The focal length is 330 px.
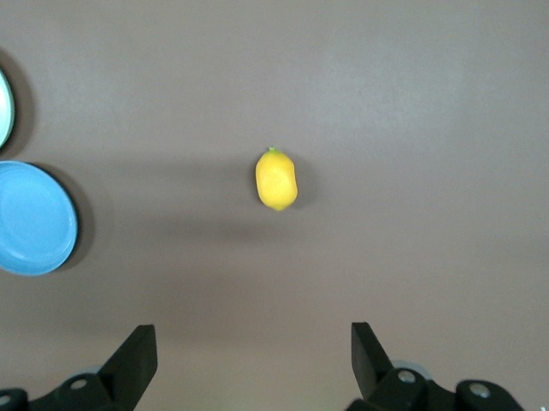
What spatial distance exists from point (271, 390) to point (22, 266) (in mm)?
501

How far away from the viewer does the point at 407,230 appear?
0.518 m

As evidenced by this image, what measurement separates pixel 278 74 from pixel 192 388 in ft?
1.918

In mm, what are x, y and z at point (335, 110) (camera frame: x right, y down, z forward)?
(87, -143, 488)

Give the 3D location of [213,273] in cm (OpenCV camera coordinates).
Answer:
(-10.9, 11.5, 56.9)

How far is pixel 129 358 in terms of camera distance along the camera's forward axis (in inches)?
4.81

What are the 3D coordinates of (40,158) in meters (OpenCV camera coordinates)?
(-0.396, -0.081, 0.552)

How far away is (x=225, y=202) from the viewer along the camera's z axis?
537mm

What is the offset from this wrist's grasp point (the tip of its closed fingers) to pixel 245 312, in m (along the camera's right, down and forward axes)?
(-0.043, 0.126, 0.416)

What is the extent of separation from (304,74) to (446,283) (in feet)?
1.299

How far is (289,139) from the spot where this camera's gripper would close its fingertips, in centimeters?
37.9

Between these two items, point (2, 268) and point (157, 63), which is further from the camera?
point (2, 268)

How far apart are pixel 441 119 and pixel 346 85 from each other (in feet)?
0.475

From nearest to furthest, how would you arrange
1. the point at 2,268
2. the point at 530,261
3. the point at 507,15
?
the point at 507,15 → the point at 530,261 → the point at 2,268

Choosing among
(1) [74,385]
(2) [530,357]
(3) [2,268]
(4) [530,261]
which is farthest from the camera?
(3) [2,268]

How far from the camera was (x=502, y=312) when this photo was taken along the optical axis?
53.4 cm

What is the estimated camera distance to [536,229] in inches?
19.60

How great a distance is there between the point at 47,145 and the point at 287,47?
1.385 ft

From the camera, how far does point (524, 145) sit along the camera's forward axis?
0.473m

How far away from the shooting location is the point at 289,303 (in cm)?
56.7

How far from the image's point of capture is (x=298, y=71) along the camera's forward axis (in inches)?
18.92

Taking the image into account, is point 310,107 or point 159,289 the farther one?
point 159,289

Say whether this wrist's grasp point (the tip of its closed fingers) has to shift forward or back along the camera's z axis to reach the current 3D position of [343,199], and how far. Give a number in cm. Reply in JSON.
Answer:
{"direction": "forward", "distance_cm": 35.3}

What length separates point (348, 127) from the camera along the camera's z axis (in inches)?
19.35

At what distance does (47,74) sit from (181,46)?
0.734 feet

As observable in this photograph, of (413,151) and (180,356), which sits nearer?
(413,151)

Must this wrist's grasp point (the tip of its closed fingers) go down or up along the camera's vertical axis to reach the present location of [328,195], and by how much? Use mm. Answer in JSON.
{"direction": "up", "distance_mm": 77}
